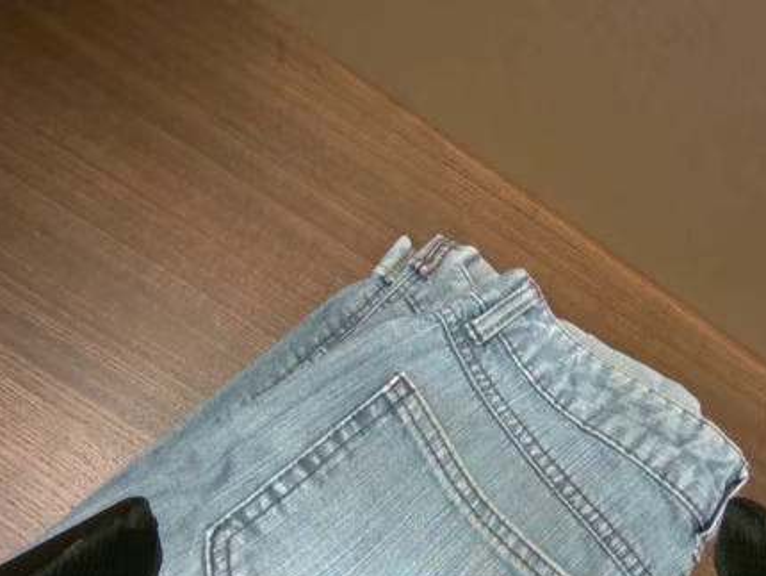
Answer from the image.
quick check: the pocket @ [367, 550] left or right of the tool tip left
If the end effector travels 20 centimeters straight along where it's pointed, does it stop short of the pocket @ [367, 550]? no
To point directly at the pocket @ [367, 550], which way does the arm need to shift in the wrist camera view, upward or downward? down
